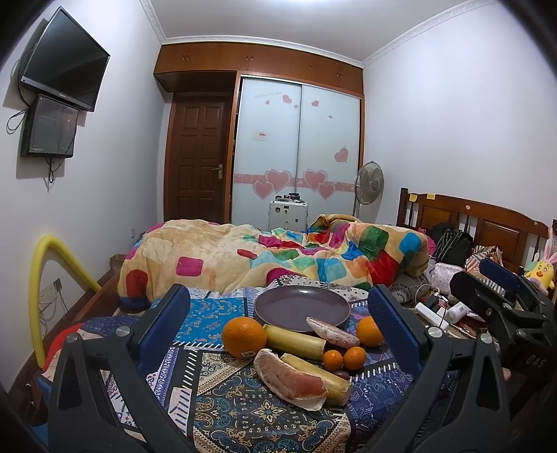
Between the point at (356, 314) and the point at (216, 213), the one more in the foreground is the point at (356, 314).
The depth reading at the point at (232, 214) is 2224 mm.
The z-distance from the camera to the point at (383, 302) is 95 mm.
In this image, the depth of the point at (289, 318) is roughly 385 mm.
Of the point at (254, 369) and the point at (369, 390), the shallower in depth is the point at (369, 390).
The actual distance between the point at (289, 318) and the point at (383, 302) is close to 324 mm.
